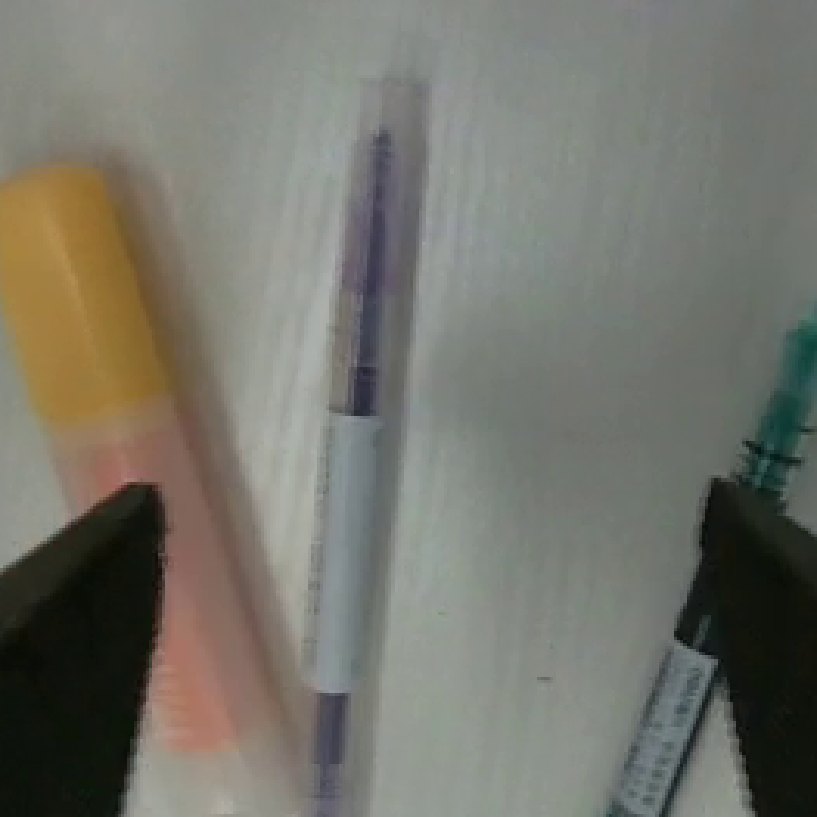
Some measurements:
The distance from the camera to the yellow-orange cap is 19.8 cm.
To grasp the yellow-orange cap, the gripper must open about 2.2 cm.
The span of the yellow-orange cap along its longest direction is 4.2 cm.
